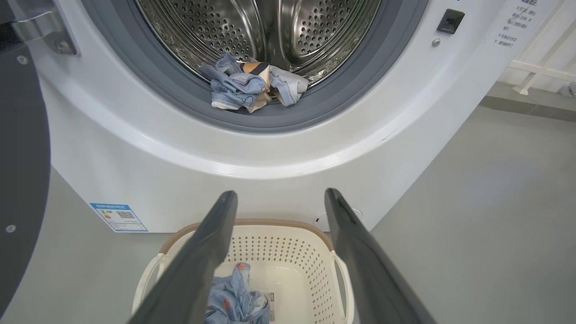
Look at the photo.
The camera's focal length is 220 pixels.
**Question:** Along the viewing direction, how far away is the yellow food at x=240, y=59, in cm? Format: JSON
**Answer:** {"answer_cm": null}

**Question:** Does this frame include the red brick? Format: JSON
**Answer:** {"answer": false}

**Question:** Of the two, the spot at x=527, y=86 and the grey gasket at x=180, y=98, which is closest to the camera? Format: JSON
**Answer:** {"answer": "grey gasket at x=180, y=98"}

